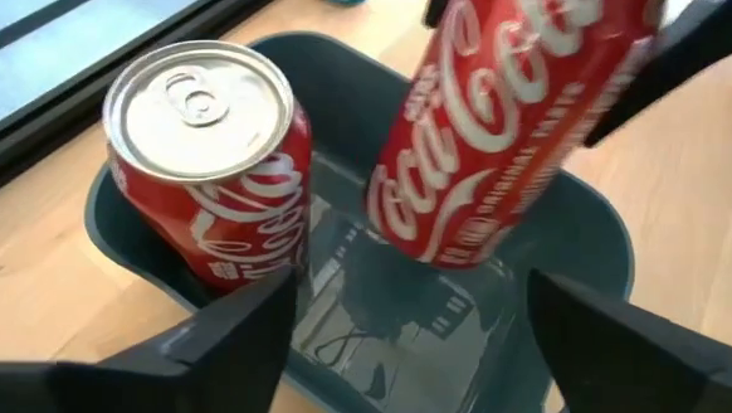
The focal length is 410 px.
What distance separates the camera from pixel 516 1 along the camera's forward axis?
112mm

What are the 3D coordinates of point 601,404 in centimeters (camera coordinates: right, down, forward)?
(4.4, 3.7, 7.4)

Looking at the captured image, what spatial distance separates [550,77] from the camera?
11.4 centimetres

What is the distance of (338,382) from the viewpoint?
0.680ft

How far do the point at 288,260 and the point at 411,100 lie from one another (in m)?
0.08

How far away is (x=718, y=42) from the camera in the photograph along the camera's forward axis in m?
0.11

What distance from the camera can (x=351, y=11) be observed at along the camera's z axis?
0.34 m

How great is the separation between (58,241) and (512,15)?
247mm

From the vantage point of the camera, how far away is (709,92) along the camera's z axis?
0.36m

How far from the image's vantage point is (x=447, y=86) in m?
0.13

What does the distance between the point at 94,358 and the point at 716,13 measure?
0.28 metres

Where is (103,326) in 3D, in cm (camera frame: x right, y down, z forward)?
(-13.4, 6.1, 20.4)

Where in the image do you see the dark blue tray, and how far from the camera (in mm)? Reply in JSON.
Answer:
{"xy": [586, 254], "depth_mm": 192}

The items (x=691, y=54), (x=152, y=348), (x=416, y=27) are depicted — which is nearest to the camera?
(x=152, y=348)

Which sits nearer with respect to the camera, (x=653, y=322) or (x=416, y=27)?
(x=653, y=322)

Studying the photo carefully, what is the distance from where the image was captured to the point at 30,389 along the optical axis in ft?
0.11

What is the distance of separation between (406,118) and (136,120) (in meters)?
0.09

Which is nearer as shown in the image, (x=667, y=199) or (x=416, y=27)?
(x=667, y=199)
